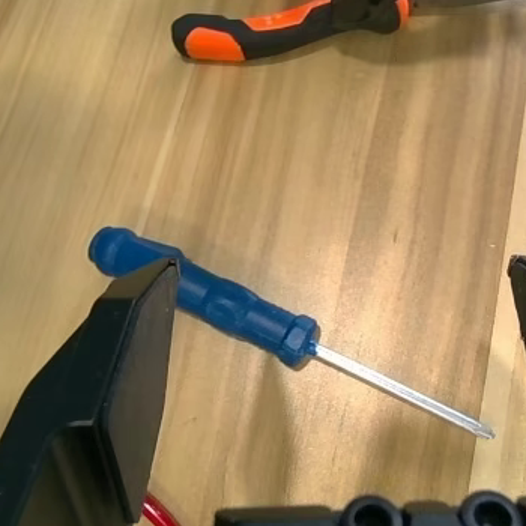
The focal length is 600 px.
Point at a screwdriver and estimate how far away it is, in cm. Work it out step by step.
Position in the image: (215, 299)
Endpoints: (93, 237), (492, 437)
Size in pixels = sqrt((492 - 93)**2 + (437 - 237)**2) = 446 px
Real size ~ 15.8 cm
Distance from the camera = focal length * real size / size in pixels = 600 * 15.8 / 446 = 21.3 cm
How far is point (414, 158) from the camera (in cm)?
23.5
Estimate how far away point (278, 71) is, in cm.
24.6
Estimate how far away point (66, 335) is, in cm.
22.1
